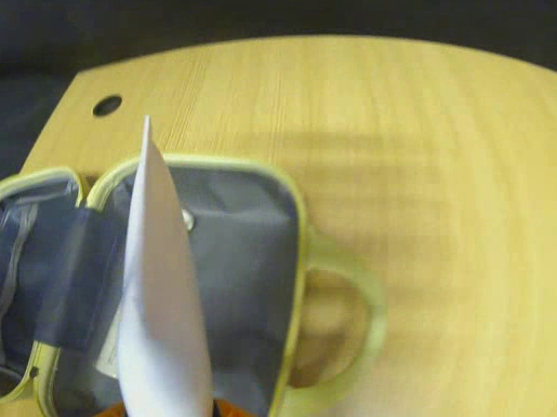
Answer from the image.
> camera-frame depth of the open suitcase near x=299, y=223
Estimated at 293 millimeters.
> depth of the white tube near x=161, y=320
Estimated at 101 millimeters.
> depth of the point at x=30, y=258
Estimated at 317 millimeters.
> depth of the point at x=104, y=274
Estimated at 277 millimeters.
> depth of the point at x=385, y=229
Estimated at 339 millimeters.
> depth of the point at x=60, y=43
Estimated at 381 millimeters.
